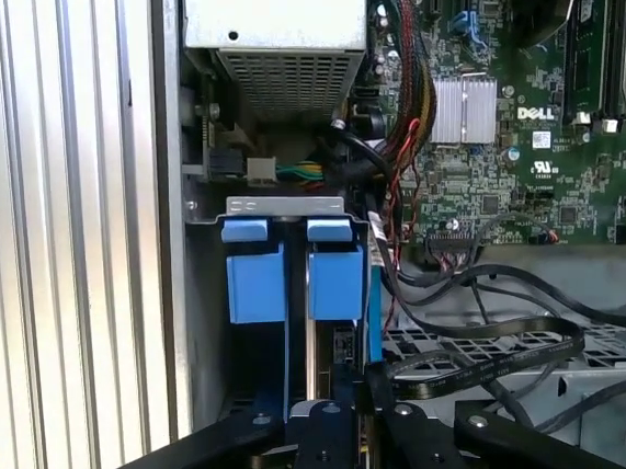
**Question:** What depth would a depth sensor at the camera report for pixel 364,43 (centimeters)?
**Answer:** approximately 15.4 centimetres

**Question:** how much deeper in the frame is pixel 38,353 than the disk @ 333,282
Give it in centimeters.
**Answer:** approximately 14.8 centimetres

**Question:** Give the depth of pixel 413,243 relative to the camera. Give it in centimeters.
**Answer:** approximately 30.8 centimetres

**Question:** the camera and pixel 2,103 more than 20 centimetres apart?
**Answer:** yes

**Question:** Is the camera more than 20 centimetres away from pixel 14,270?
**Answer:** yes

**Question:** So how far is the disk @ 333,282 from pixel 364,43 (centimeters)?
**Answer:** approximately 8.6 centimetres

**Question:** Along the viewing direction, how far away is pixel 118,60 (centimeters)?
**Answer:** approximately 30.8 centimetres

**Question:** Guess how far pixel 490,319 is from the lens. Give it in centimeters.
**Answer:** approximately 31.4 centimetres

